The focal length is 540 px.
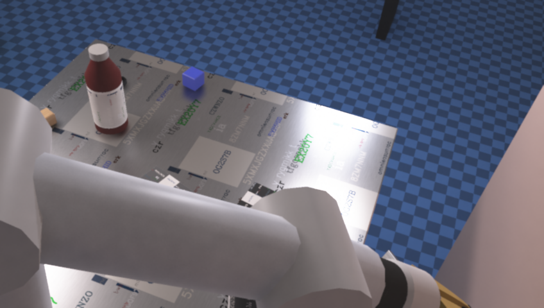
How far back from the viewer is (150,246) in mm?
356

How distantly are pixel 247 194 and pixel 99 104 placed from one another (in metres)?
0.30

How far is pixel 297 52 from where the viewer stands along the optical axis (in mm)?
2361

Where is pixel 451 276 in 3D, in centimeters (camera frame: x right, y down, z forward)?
(37.3, 25.6, 112.5)

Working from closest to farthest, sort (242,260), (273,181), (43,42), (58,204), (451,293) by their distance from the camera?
(58,204) → (242,260) → (451,293) → (273,181) → (43,42)

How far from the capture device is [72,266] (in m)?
0.35

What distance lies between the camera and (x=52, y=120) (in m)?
0.96

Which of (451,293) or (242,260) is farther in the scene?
(451,293)

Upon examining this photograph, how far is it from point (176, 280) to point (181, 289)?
1.310ft

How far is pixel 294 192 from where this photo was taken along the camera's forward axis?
1.501ft

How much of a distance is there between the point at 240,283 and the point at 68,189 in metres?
0.14

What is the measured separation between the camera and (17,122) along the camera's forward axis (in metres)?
0.33

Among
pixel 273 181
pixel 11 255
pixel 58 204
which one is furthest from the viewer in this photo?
pixel 273 181

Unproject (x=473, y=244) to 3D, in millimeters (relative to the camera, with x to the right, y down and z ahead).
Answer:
(380, 171, 1020)

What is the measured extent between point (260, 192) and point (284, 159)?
12.9cm

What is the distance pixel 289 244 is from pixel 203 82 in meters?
0.70

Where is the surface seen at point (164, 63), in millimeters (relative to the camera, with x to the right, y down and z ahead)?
(-221, -185, 1110)

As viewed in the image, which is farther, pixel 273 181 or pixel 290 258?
pixel 273 181

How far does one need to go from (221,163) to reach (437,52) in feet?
5.89

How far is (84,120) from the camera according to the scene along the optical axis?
0.98 m

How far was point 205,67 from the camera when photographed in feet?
7.35

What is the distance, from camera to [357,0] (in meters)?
2.71

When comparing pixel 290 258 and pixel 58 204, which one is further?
pixel 290 258
